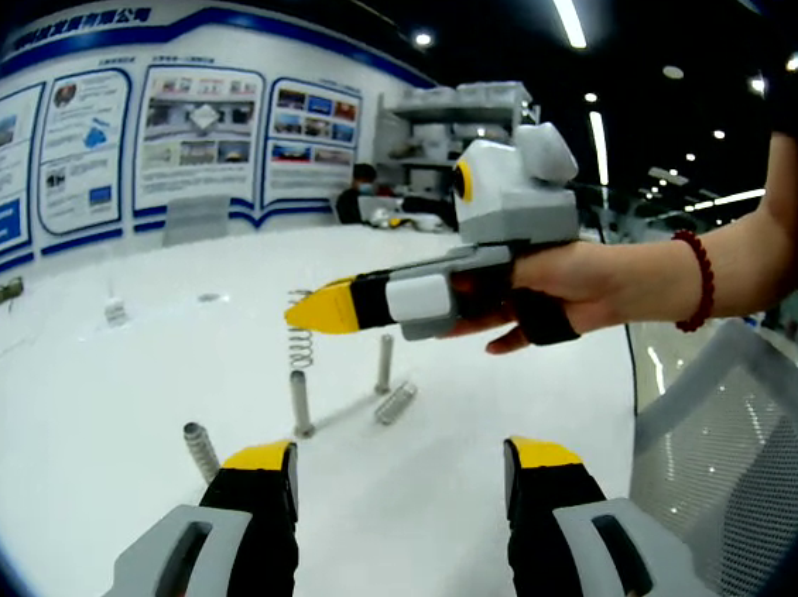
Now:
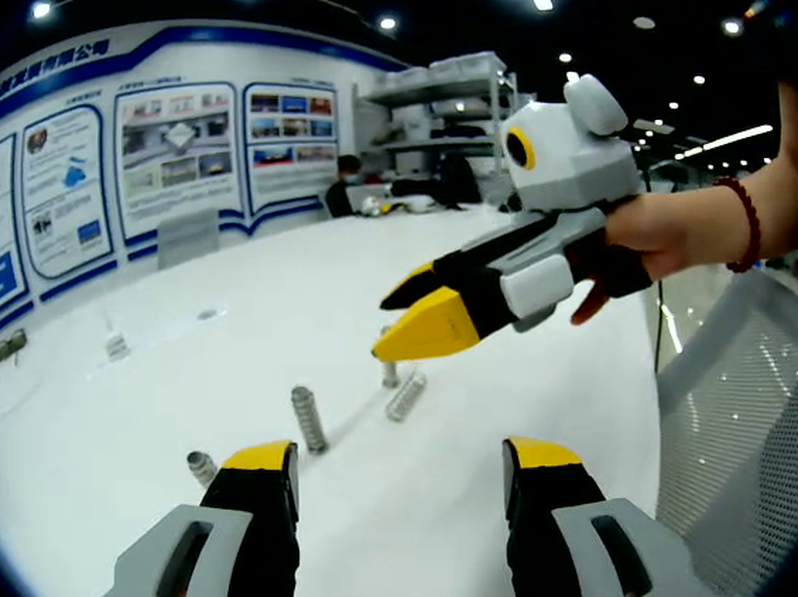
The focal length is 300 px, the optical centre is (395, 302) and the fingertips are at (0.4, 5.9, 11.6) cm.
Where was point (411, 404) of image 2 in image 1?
[400, 411]
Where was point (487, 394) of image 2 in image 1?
[473, 410]
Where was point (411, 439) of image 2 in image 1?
[400, 443]
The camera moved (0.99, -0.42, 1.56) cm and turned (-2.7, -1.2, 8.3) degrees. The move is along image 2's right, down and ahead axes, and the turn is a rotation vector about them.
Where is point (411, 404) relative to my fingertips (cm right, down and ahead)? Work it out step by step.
In image 1: (400, 411)
Lens distortion: small
Without the rotation = (400, 411) rotated by (2.7, 1.2, -8.3) degrees = (421, 393)
Shift in y = 393 - 404 = -11 px
Pixels from centre = 393 - 302 = 91 px
Depth = (focal length * move down - pixels from centre * move ahead) / shift = (300 * (-0.42) - 91 * 1.56) / (-11) = (-126 - 141.96) / (-11) = -267.96 / (-11) = 24.4 cm
Right of the camera ≈ 1.4 cm
Down from the camera ≈ 8.7 cm
From the fingertips = (right, down, depth) - fingertips = (1.4, 8.7, 24.4) - (0.4, 5.9, 11.6) = (1.0, 2.8, 12.8) cm
Is that point where the fingertips would close? no
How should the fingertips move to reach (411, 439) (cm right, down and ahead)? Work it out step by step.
In image 1: (400, 443)
Lens distortion: small
Without the rotation = (400, 443) rotated by (2.7, 1.2, -8.3) degrees = (425, 424)
Shift in y = 424 - 439 = -15 px
Pixels from centre = 424 - 302 = 122 px
Depth = (focal length * move down - pixels from centre * move ahead) / shift = (300 * (-0.42) - 122 * 1.56) / (-15) = (-126 - 190.32) / (-15) = -316.32 / (-15) = 21.1 cm
Right of the camera ≈ 1.2 cm
Down from the camera ≈ 10.5 cm
From the fingertips = (right, down, depth) - fingertips = (1.2, 10.5, 21.1) - (0.4, 5.9, 11.6) = (0.8, 4.6, 9.5) cm
Is that point where the fingertips would close? no
